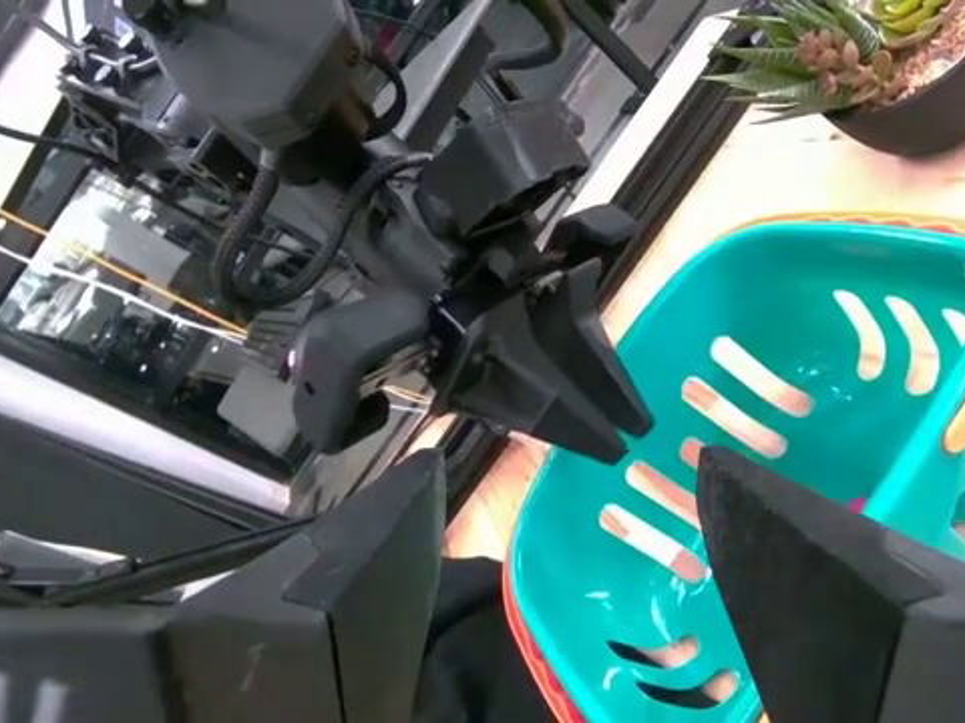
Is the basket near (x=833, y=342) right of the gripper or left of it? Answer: Right.
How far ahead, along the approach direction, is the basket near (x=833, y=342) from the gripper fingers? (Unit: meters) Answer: 0.219 meters.
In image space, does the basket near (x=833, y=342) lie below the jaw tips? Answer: No.
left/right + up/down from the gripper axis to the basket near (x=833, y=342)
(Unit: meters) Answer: Right by 0.149 meters; down by 0.051 meters.
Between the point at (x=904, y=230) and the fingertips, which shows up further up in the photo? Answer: The point at (x=904, y=230).
